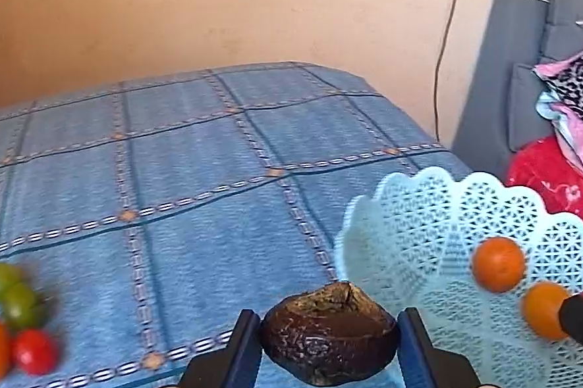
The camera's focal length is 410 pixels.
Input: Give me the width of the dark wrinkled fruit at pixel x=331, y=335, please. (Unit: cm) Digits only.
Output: 3.7
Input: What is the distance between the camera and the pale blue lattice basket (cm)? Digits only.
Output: 27.2
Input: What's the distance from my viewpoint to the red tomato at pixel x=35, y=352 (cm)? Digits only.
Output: 17.3
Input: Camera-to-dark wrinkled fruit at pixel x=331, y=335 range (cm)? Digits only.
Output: 10.6
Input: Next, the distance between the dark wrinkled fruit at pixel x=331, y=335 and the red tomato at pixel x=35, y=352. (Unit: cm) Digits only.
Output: 18.3
